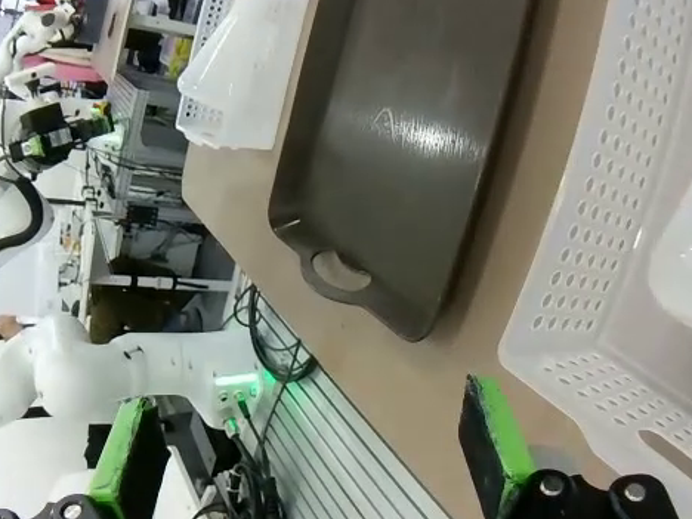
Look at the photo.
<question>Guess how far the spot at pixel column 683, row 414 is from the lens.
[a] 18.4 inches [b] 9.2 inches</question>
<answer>b</answer>
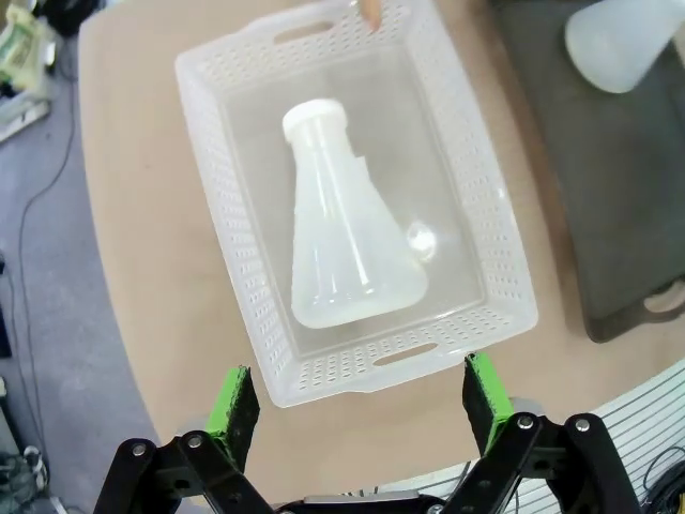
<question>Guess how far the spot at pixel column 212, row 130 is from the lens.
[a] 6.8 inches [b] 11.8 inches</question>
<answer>b</answer>
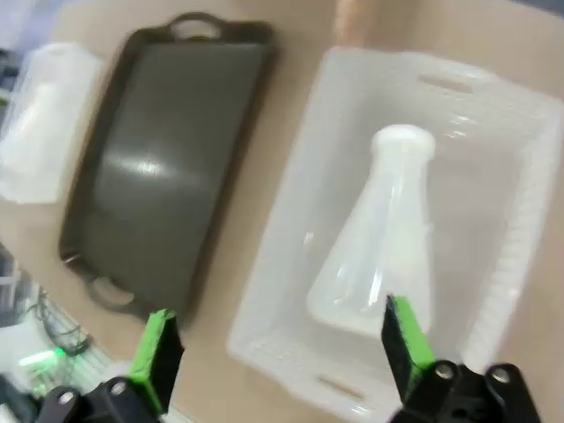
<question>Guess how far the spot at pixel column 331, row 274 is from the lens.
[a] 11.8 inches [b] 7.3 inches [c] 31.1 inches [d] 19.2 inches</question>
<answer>a</answer>
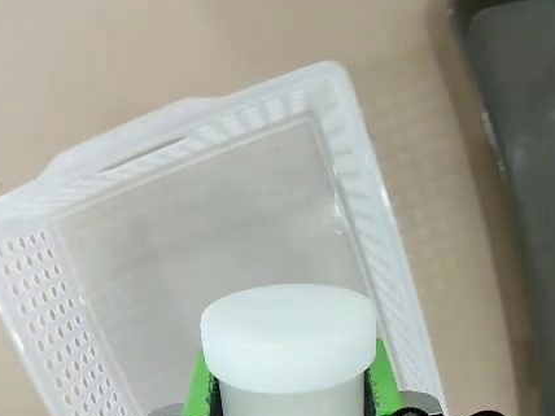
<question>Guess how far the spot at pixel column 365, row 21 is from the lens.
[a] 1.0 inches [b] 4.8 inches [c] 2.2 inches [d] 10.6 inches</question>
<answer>d</answer>
